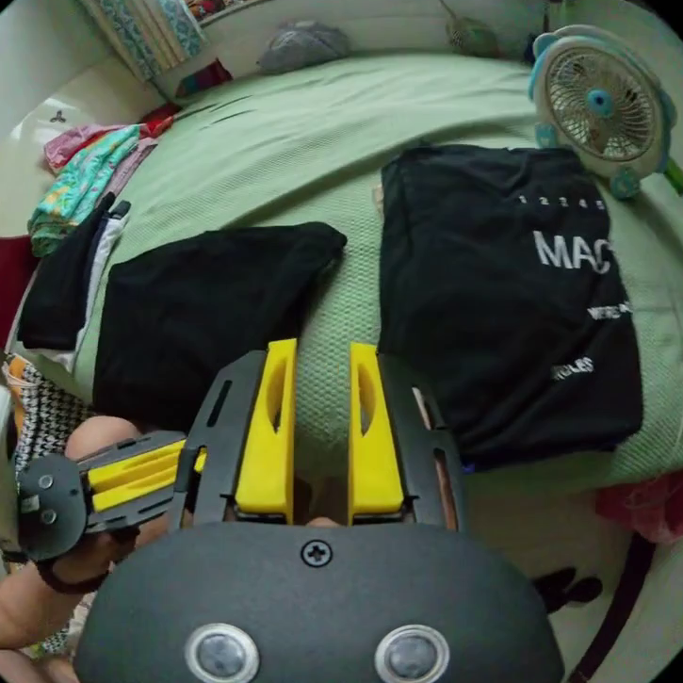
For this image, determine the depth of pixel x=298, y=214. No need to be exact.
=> It's 14 inches away.
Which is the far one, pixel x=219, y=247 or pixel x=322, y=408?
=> Pixel x=219, y=247, by depth.
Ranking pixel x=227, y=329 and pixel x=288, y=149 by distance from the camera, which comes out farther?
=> That would be pixel x=288, y=149.
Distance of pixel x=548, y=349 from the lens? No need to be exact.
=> That's 7 inches.
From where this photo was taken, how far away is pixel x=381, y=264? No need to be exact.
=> Its depth is about 10 inches.
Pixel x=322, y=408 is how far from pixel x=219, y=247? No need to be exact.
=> 11 inches or so.
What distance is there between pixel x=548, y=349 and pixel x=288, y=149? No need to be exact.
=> I'd say 21 inches.
